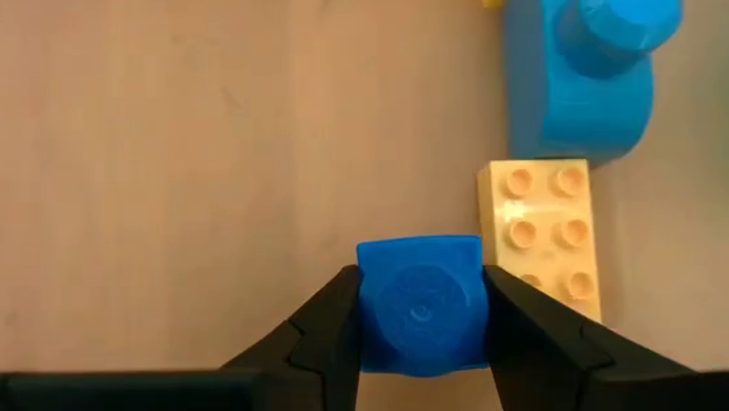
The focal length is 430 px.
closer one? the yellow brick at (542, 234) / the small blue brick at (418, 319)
small blue brick
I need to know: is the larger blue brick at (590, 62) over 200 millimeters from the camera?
No
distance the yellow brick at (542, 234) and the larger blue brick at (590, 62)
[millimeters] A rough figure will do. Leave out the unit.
53
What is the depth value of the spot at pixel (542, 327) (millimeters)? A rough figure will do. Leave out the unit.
69
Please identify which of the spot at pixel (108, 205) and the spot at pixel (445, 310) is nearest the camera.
spot at pixel (445, 310)
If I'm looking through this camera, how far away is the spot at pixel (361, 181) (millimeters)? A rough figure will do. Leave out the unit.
160
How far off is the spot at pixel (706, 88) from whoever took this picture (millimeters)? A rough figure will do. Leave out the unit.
164
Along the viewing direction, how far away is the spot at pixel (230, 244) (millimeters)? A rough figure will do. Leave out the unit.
157
